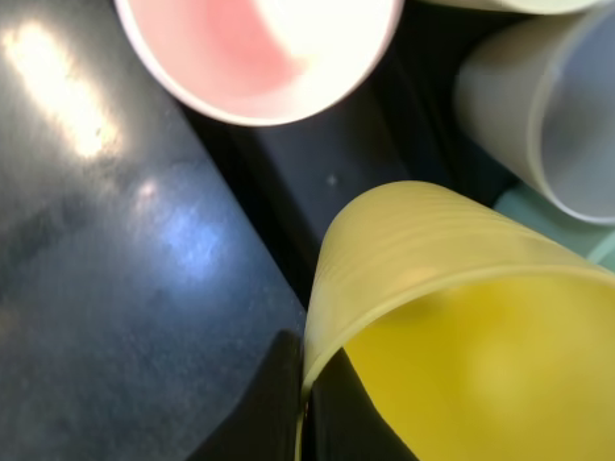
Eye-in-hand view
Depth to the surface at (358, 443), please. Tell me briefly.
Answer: The distance between the lens and the surface at (358, 443) is 6.1 cm.
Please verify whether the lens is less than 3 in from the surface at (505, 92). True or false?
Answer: false
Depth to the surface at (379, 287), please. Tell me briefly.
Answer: From the viewpoint of this photo, the surface at (379, 287) is 7.9 cm away.
